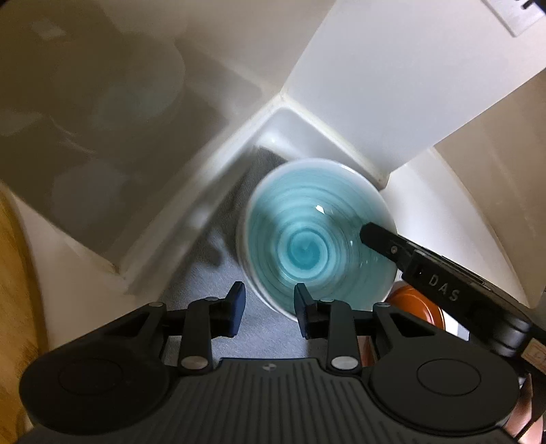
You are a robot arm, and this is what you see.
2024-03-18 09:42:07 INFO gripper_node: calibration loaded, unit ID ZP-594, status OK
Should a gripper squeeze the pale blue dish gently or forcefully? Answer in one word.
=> Gently
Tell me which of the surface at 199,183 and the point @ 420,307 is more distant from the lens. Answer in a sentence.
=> I think the point @ 420,307.
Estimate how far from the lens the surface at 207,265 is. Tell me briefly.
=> Maybe 226 mm.
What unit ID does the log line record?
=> ZP-594
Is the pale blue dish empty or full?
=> It looks empty
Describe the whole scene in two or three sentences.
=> A pale blue, round dish rests near a white corner with dark grey material beneath it. Black gripper parts fill the bottom of the view, and a black cylinder with white lettering comes in from the right. A reddish-orange object is partly hidden behind the cylinder.
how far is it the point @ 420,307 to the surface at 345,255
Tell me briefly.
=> About 177 mm, straight-line.
